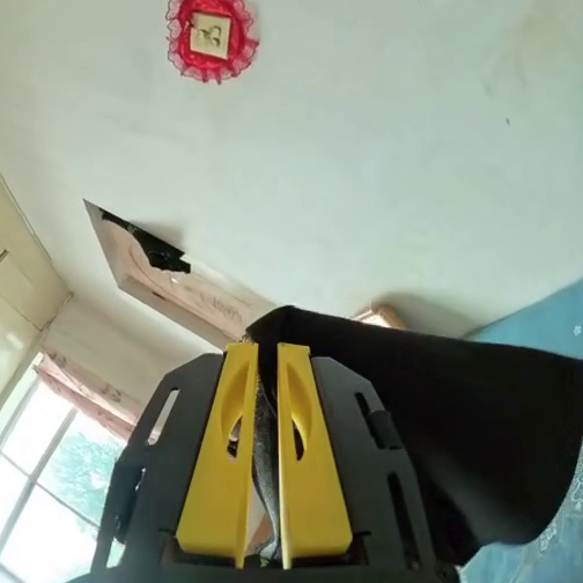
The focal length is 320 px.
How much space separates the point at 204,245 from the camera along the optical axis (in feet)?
4.72

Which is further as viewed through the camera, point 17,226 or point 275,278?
point 17,226

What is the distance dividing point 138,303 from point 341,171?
2.18 metres

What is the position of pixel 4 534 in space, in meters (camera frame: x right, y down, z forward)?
(-3.371, 2.675, 2.080)

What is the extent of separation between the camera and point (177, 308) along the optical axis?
7.993 ft

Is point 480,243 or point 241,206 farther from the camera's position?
point 241,206

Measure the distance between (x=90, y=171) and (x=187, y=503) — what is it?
166.3cm

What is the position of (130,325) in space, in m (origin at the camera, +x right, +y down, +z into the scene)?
(-1.624, 0.302, 3.008)

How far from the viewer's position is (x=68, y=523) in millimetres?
2432

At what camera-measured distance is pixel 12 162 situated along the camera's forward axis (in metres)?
1.50

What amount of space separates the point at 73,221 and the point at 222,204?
4.297 feet

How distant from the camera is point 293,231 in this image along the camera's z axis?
113.4 centimetres

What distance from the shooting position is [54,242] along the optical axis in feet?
7.34

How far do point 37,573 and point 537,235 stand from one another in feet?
16.49

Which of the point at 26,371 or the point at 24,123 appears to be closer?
the point at 24,123

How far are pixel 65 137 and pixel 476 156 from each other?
59.97 inches

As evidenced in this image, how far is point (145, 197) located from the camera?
130.9cm

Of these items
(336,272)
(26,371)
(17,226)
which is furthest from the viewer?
(26,371)

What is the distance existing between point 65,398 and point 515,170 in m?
3.81

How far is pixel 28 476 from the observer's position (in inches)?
98.43

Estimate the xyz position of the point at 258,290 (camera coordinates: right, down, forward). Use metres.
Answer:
(-0.158, -0.005, 1.562)

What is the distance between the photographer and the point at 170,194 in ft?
4.03

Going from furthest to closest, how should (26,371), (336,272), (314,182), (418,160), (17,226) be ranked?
(26,371), (17,226), (336,272), (314,182), (418,160)
